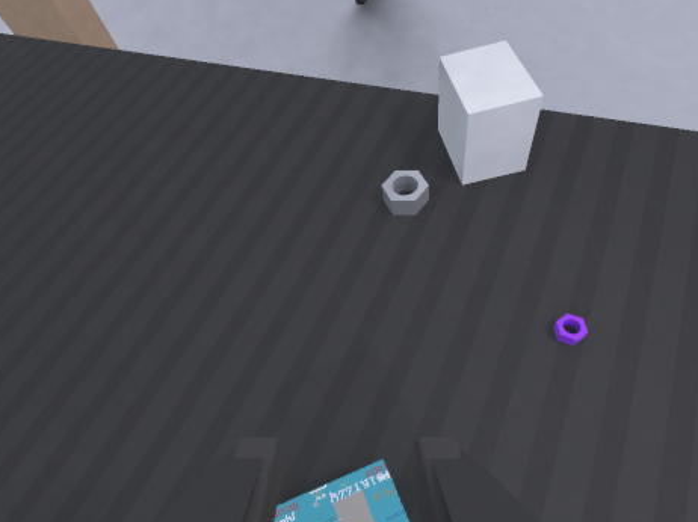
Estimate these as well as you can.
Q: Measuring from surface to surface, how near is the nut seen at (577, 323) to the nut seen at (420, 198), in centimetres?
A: 13.2 cm
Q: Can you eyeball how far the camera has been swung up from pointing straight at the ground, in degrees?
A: 36 degrees
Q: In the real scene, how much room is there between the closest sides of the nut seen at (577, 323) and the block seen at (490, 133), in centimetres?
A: 13.3 cm
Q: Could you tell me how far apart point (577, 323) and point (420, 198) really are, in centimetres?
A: 14.3 cm
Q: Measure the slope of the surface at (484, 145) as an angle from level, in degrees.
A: 90 degrees
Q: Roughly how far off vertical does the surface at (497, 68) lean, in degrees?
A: 90 degrees
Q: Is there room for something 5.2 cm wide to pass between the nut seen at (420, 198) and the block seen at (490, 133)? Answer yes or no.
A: no
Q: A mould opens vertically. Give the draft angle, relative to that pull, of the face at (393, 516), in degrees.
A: 90 degrees
